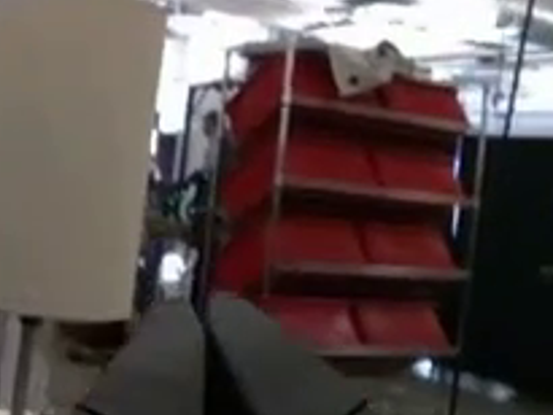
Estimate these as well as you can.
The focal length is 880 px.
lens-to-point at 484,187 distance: 422 cm
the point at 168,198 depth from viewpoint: 429 cm
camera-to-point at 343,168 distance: 375 cm
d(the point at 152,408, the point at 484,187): 424 cm
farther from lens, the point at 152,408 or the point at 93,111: the point at 93,111
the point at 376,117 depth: 374 cm
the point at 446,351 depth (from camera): 412 cm
